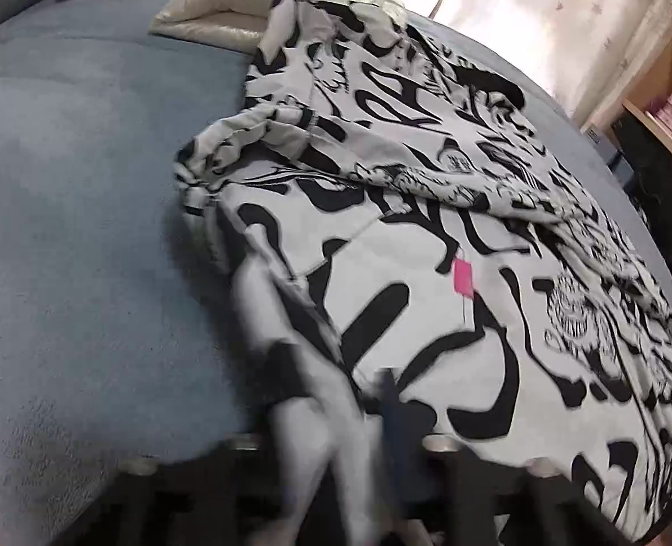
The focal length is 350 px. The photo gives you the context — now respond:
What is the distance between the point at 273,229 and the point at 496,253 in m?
0.173

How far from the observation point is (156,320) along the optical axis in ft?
0.439

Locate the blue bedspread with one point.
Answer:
[43, 220]

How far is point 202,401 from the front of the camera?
12.2 centimetres

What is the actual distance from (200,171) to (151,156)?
49 millimetres

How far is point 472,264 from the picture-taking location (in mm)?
228

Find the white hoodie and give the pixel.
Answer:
(410,220)

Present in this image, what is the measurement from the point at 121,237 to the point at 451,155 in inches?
11.63

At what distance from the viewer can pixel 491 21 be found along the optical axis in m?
1.214

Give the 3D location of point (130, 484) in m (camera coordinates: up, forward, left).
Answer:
(-0.050, 0.062, 0.051)

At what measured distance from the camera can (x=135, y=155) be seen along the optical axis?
18.9cm

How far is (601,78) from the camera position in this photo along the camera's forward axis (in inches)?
45.96

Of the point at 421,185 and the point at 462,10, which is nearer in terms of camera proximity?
the point at 421,185

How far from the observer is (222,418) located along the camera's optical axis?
121 millimetres

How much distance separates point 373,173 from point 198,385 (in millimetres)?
187

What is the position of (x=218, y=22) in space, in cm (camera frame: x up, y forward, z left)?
(31.8, 33.9, 15.1)

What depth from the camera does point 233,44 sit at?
13.40 inches

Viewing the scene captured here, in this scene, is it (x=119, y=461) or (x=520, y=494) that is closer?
(x=520, y=494)

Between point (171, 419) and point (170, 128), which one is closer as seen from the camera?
point (171, 419)
